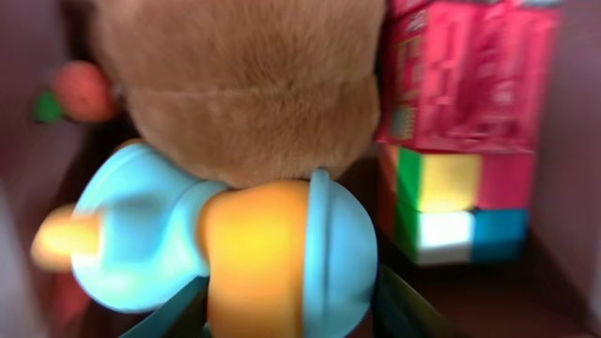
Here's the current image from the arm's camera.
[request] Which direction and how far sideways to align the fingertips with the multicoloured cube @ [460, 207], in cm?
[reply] The TCP must translate sideways to align with the multicoloured cube @ [460, 207], by 6.6 centimeters right.
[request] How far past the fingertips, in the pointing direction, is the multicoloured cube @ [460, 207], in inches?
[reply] The fingertips would draw level with the multicoloured cube @ [460, 207] after a forward move of 1.4 inches.
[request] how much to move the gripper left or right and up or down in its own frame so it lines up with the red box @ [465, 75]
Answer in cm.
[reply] The alignment correction needed for the red box @ [465, 75] in the gripper frame is 5.5 centimeters right and 5.6 centimeters up.
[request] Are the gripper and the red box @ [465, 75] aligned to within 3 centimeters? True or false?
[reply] False
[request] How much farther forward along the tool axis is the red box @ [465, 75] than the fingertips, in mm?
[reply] Only counting the approach direction, the red box @ [465, 75] is forward of the fingertip plane by 32 millimeters.
